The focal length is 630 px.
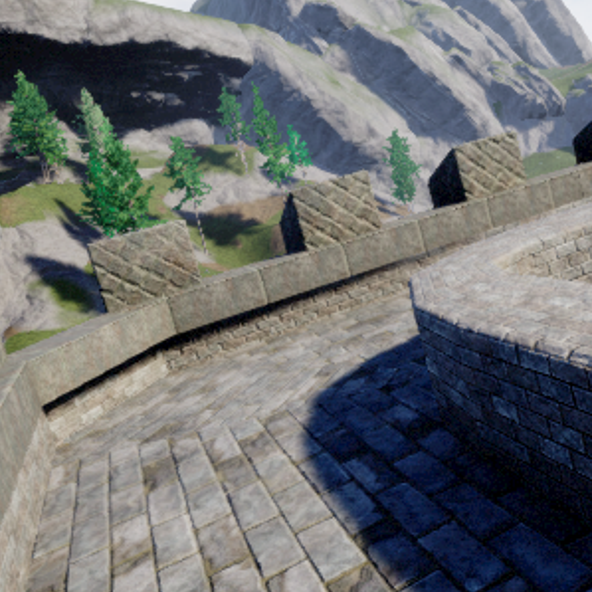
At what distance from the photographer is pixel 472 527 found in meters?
3.76

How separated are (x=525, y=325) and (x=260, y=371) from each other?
482cm

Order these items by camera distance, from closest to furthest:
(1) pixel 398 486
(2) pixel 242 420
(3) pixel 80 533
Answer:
(1) pixel 398 486 → (3) pixel 80 533 → (2) pixel 242 420

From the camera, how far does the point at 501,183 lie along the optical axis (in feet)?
35.3

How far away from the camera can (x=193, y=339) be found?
9387mm

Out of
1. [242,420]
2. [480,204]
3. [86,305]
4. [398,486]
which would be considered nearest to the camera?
[398,486]

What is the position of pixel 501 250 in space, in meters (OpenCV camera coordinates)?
(2.02, -0.45, 5.97)

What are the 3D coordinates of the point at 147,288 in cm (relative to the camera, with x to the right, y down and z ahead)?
(-206, -17, 934)

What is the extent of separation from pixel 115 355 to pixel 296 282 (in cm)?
273

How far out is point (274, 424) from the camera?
6303 millimetres

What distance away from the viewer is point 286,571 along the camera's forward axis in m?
3.98

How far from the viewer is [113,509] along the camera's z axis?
553cm

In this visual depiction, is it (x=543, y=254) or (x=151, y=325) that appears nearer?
(x=543, y=254)

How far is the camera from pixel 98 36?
253 feet

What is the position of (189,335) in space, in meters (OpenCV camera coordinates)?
(-1.47, 0.51, 9.37)

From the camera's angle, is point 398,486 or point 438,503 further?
point 398,486

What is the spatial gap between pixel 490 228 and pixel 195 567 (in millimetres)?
7760

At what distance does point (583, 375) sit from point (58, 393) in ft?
19.7

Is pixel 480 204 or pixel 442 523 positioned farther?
pixel 480 204

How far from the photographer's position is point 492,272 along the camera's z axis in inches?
205

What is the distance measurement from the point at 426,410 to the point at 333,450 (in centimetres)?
85

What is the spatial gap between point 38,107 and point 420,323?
74.1 meters

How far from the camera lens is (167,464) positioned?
242 inches
